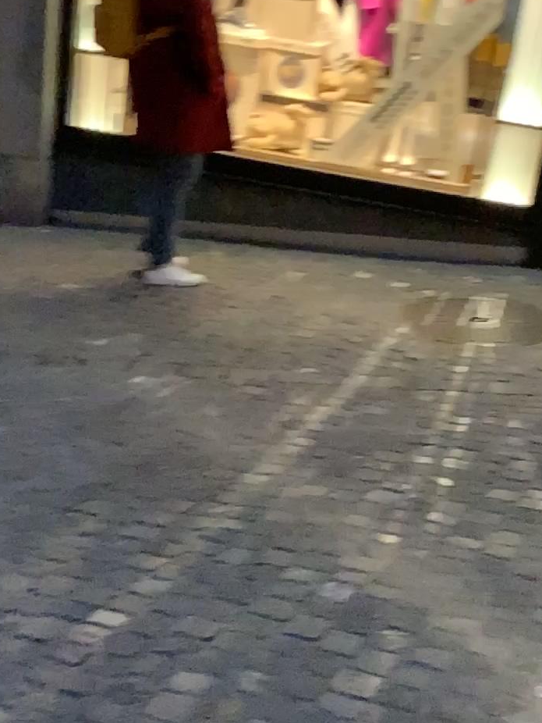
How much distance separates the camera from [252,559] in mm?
3149

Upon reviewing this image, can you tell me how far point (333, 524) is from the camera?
11.1ft

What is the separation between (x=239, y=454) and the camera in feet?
12.8

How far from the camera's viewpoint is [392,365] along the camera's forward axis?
4984 millimetres

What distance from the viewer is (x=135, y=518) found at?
11.1ft

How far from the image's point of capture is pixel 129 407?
14.1ft

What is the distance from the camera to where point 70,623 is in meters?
2.78

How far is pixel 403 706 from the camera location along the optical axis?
2.47 meters

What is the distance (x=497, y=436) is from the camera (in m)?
4.20
